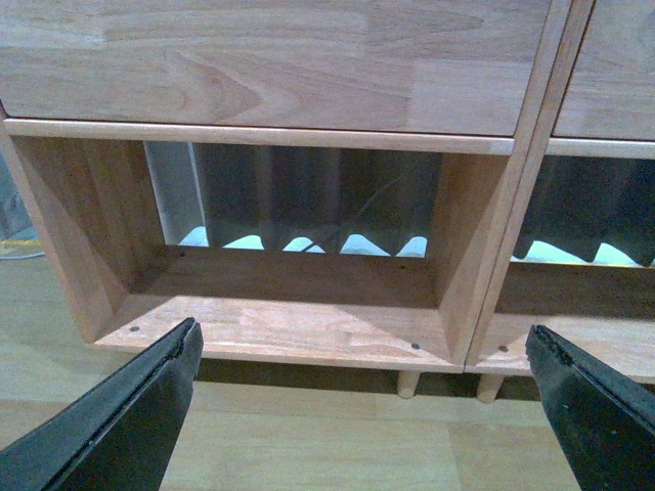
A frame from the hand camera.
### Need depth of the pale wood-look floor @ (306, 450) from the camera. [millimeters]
Estimated at 632 millimeters.

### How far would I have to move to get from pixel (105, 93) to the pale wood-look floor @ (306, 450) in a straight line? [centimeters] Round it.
Approximately 55 centimeters.

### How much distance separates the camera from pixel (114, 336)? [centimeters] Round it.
64 centimeters or so.

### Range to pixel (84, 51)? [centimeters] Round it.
The camera is 38 centimeters from pixel (84, 51).

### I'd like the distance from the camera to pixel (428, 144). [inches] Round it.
It's 16 inches away.

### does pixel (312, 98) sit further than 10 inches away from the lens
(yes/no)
Yes

